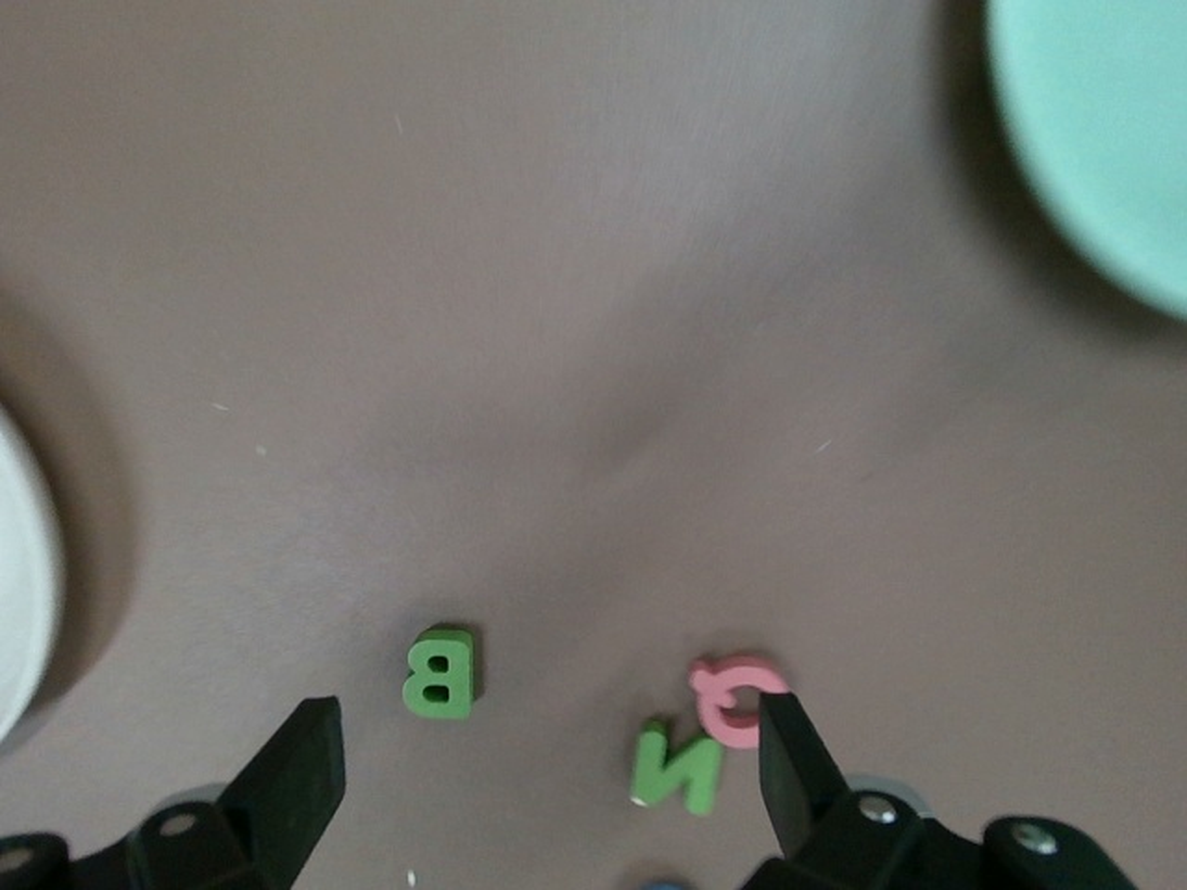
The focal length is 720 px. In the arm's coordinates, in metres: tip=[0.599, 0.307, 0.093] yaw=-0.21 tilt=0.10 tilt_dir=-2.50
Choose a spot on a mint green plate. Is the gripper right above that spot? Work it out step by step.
Mint green plate: at (1089, 73)
Going straight down, the gripper lands at: (581, 567)
Gap right in the image: about 0.155 m
Gap up in the image: about 0.159 m
Image right, in the arm's axes = (cos(yaw), sin(yaw)) = (cos(-0.21), sin(-0.21)) = (0.978, -0.208)
Image up, in the arm's axes = (-sin(yaw), cos(yaw)) = (0.208, 0.978)
Move = gap right * image right + gap up * image up = 0.155 * (0.978, -0.208) + 0.159 * (0.208, 0.978) = (0.185, 0.123) m
Target = tip + move = (0.599, 0.307) + (0.185, 0.123) = (0.784, 0.430) m
Distance to move = sqrt(0.185^2 + 0.123^2) = 0.222 m
Lined up (within 0.02 m)? 0.222 >= 0.02, so no
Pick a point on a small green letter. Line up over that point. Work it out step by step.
Small green letter: at (438, 686)
Going straight down, the gripper lands at: (581, 567)
Gap right in the image: about -0.053 m
Gap up in the image: about -0.047 m
Image right, in the arm's axes = (cos(yaw), sin(yaw)) = (cos(-0.21), sin(-0.21)) = (0.978, -0.208)
Image up, in the arm's axes = (-sin(yaw), cos(yaw)) = (0.208, 0.978)
Move = gap right * image right + gap up * image up = -0.053 * (0.978, -0.208) + (-0.047) * (0.208, 0.978) = (-0.062, -0.035) m
Target = tip + move = (0.599, 0.307) + (-0.062, -0.035) = (0.537, 0.272) m
Distance to move = sqrt((-0.062)^2 + (-0.035)^2) = 0.071 m
Lined up already (within 0.02 m)? 0.071 >= 0.02, so no
